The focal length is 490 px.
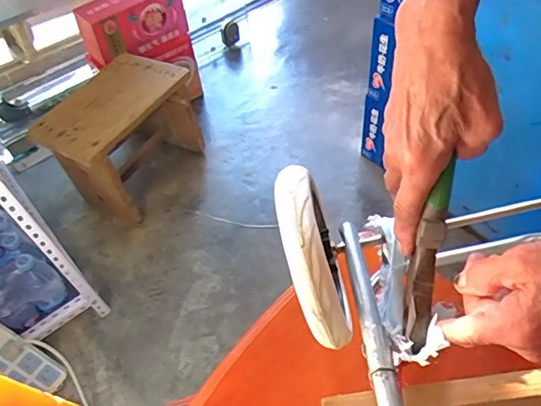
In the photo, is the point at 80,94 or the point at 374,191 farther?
the point at 374,191

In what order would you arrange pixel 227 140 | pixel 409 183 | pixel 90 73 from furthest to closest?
pixel 90 73 > pixel 227 140 > pixel 409 183

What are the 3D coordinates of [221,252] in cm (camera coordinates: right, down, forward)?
(-11.7, 11.8, 116.0)

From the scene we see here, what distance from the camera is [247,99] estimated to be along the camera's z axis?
1524 mm

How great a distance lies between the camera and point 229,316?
105.0 cm

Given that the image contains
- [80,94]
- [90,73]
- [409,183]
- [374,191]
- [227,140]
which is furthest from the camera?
[90,73]

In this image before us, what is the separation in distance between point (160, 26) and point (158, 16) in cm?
2.6

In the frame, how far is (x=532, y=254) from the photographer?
280 mm

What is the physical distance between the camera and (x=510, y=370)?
0.339 metres

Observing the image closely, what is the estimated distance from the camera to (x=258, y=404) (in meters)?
0.506

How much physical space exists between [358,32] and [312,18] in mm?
197

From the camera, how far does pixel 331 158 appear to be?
4.371ft

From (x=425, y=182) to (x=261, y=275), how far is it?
830mm

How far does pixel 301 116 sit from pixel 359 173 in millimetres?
294

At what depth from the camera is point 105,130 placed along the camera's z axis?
3.424 ft

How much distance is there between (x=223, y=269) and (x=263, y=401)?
0.628 meters

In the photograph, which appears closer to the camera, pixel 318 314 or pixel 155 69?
pixel 318 314

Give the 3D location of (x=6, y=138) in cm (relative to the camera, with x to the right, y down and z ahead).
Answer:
(-76.4, -18.5, 141.1)

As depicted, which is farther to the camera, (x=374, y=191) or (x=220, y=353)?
(x=374, y=191)

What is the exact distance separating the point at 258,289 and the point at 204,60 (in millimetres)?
882

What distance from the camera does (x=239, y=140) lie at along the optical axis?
4.655 ft

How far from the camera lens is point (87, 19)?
116.3 centimetres

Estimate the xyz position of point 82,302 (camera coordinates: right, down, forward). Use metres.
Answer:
(-0.388, 0.204, 1.006)
